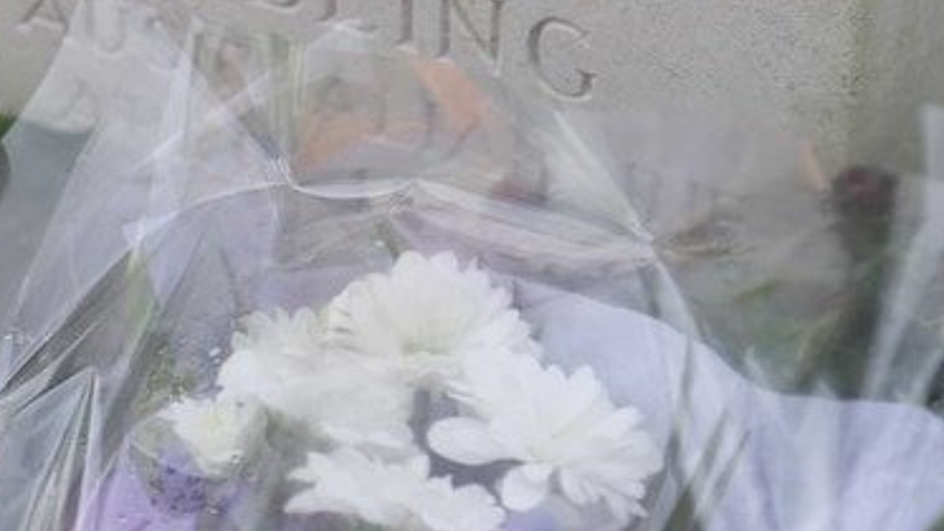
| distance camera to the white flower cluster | 31.7 inches |
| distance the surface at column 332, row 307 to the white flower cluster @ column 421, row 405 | 1.2 inches |
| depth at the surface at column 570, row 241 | 33.4 inches |
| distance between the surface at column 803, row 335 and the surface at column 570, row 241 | 2.4 inches |
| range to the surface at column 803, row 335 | 32.0 inches |
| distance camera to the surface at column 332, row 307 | 32.3 inches |
